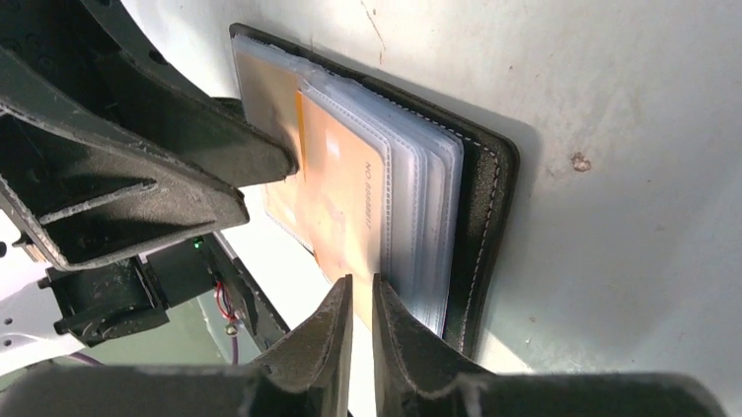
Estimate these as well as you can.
Prompt: Suppose the left side of the image were blacked out. Would the part of the black card holder seen at (492, 157) be hidden?
Response: no

Prompt: Of the two sideways gaps around the black card holder seen at (492, 157), is the gap to the left border the larger one?
Response: yes

